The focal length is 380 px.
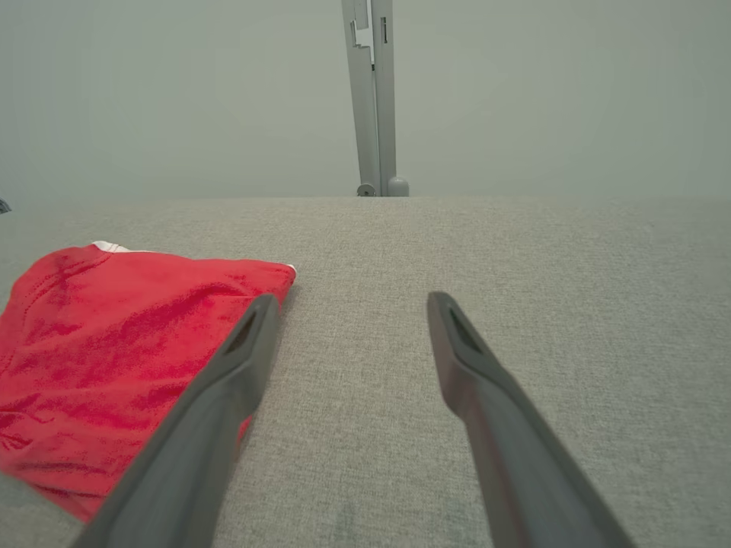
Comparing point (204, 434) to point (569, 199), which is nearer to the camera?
point (204, 434)

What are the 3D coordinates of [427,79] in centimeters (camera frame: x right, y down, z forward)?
(9.9, -31.1, 60.6)

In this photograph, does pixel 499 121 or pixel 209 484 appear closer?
pixel 209 484

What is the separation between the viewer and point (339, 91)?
62.6 cm

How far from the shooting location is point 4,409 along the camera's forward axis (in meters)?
0.165

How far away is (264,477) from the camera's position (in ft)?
0.603

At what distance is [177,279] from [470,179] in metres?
0.594

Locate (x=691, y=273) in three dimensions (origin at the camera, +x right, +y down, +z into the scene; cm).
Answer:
(23.1, 0.0, 27.8)

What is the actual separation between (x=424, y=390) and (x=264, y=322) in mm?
142

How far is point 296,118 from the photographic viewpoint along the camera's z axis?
66.3cm

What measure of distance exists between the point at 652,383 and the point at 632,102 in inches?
21.49

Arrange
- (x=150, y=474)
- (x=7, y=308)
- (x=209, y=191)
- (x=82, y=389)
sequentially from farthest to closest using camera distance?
(x=209, y=191) → (x=7, y=308) → (x=82, y=389) → (x=150, y=474)

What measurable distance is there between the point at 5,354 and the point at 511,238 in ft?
1.175

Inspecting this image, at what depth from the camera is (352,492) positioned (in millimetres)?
177

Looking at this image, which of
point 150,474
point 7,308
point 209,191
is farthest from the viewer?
point 209,191

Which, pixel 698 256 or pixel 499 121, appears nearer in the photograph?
pixel 698 256

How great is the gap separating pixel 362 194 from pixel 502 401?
2.249 feet

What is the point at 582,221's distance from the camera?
1.137ft

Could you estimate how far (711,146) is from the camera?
1.970ft

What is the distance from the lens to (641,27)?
0.521 meters

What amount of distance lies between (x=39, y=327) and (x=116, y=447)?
0.312 ft

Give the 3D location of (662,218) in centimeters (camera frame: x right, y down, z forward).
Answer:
(26.3, -5.0, 34.6)

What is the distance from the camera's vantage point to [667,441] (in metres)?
0.187
